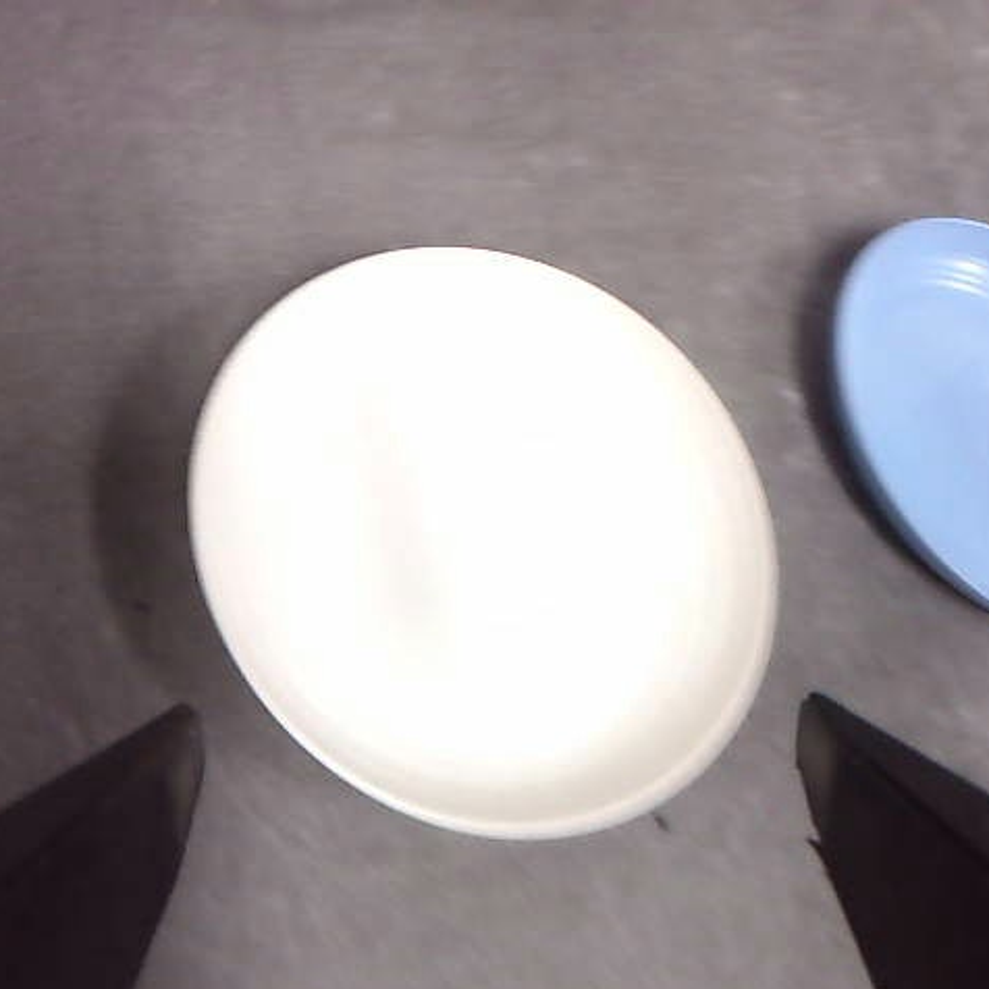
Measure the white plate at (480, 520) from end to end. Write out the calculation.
Actual size ~ 20.5 cm
Edge pixels: (296, 292), (672, 792)
Apparent size = sqrt((672 - 296)**2 + (792 - 292)**2) = 626 px
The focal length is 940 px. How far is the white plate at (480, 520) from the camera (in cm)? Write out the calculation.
Depth = focal length * actual size / apparent size = 940 * 20.5 / 626 = 30.8 cm
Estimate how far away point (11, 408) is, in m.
0.296
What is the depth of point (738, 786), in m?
0.338
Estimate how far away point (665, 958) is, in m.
0.308
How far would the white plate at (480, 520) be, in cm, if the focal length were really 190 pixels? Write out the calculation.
Depth = focal length * actual size / apparent size = 190 * 20.5 / 626 = 6.2 cm
